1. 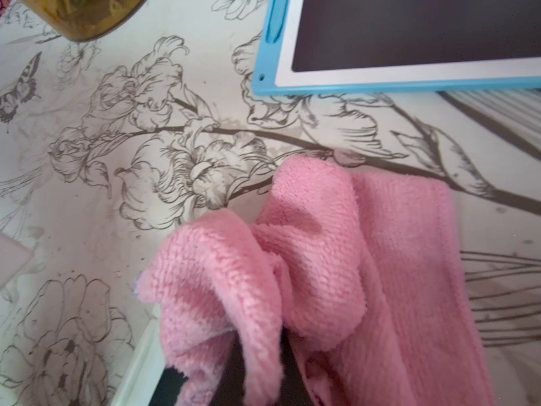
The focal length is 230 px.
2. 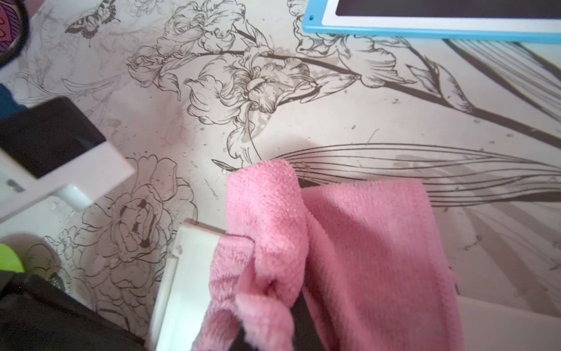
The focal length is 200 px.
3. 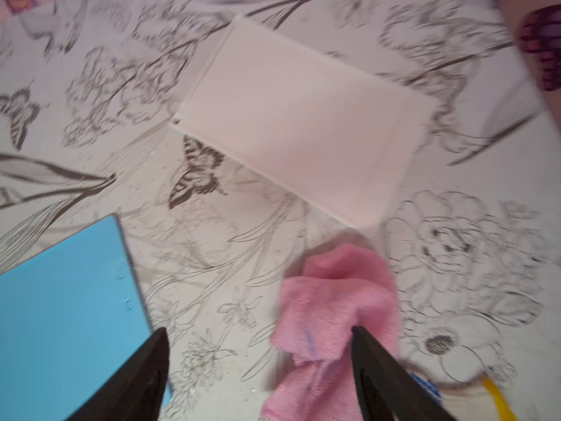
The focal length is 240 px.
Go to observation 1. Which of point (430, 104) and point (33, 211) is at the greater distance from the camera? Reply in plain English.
Farther: point (33, 211)
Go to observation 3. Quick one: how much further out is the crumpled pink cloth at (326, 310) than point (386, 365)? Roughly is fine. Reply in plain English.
The gap is 11 cm.
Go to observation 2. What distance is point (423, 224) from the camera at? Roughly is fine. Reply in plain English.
It's about 9 cm away.
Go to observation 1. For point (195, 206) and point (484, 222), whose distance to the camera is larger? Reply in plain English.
Point (195, 206), by depth.
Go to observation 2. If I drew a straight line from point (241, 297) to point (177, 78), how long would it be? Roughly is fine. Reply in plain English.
That's roughly 19 cm.
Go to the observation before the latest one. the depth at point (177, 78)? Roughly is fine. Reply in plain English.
About 18 cm from the camera.
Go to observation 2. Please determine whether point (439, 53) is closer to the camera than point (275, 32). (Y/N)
Y
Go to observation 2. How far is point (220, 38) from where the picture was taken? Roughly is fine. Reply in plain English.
I'd say 18 cm.
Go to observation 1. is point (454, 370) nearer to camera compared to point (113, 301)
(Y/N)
Y
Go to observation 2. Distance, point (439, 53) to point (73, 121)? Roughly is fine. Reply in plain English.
They're about 22 cm apart.
